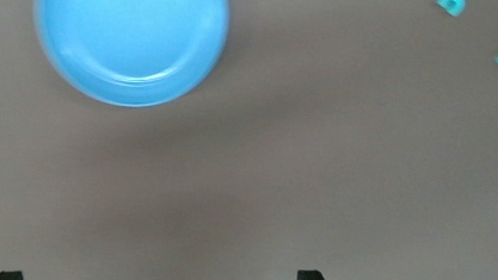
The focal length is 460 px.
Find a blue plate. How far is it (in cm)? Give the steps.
Location: (133, 14)
Edge pixels: (35, 11), (227, 11)
Apparent size = 227 − 35 = 192 px
Actual size ≈ 20.3 cm
Distance = focal length × actual size / apparent size = 460 × 20.3 / 192 = 48.6 cm
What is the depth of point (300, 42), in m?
0.519
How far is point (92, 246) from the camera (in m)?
0.601
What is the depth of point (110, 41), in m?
0.512
